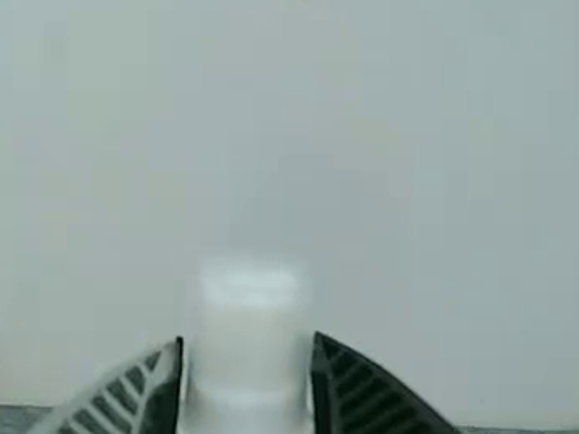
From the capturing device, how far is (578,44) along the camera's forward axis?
0.659m

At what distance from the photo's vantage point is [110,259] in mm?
592

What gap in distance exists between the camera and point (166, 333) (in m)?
0.635

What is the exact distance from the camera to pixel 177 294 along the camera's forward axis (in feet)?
2.056

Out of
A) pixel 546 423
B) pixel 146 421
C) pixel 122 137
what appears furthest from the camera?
pixel 546 423

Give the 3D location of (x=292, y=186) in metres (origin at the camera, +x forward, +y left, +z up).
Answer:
(0.626, -0.003, 0.026)

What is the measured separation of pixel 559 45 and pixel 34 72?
1.416 feet

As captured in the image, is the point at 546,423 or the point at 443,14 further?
the point at 546,423

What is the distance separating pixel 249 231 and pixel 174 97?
0.437ft

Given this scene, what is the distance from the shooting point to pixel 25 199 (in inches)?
21.57

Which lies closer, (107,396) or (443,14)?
(107,396)

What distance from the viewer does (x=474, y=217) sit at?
703 mm

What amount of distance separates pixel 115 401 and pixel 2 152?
462 mm

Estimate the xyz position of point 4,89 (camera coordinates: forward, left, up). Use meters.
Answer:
(0.513, 0.195, 0.087)

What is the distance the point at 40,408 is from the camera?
0.628 meters

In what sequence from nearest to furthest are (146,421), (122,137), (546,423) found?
(146,421), (122,137), (546,423)

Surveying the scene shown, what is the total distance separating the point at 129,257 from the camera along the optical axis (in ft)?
1.961

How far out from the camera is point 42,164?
0.541 m

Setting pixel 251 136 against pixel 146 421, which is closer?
pixel 146 421

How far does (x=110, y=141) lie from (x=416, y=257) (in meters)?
0.304

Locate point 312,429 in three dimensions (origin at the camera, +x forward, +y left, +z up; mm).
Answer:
(129, -4, -37)

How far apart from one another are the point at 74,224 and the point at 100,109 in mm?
92

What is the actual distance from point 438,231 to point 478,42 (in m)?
0.172
